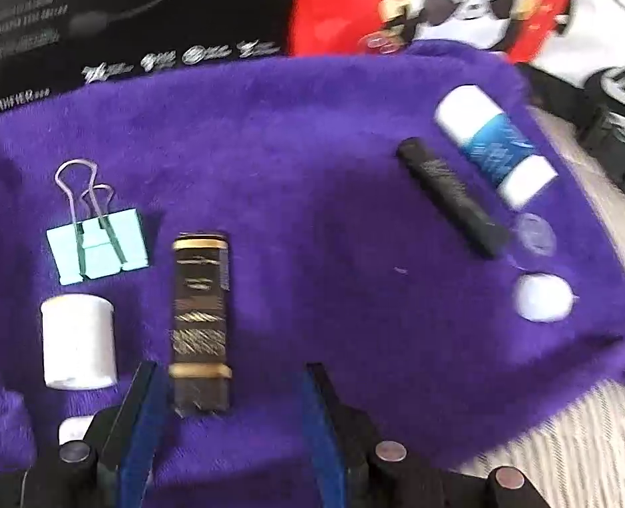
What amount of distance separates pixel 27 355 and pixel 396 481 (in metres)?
0.148

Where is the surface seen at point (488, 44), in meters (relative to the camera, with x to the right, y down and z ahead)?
(0.144, -0.159, 0.268)

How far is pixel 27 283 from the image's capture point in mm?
152

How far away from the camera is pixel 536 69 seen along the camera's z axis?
11.50 inches

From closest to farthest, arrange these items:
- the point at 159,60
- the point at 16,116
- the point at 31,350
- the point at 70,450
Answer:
the point at 70,450, the point at 31,350, the point at 16,116, the point at 159,60

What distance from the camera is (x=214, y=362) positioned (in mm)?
149

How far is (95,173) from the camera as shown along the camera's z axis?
0.186 metres

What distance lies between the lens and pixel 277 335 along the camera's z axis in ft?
0.553

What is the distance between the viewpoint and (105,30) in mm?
185

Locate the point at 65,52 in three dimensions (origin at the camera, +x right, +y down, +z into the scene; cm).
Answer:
(-13.6, -12.0, 18.4)

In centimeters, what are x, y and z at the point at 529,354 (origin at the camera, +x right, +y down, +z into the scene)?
(11.5, 4.9, 18.7)

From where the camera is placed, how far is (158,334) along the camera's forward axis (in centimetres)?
15.8

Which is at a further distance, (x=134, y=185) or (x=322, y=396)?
(x=134, y=185)

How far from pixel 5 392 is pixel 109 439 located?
3.12 inches

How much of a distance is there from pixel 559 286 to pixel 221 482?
0.183 meters

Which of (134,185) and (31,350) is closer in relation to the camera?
(31,350)

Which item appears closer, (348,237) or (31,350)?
(31,350)

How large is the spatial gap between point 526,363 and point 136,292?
0.192 metres

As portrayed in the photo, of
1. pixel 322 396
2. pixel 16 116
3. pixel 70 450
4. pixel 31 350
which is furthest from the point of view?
pixel 16 116

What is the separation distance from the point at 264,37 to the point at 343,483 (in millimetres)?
247

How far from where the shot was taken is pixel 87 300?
133mm

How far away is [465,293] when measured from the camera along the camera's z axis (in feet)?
0.644

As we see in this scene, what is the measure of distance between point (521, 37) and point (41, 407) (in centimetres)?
40.0
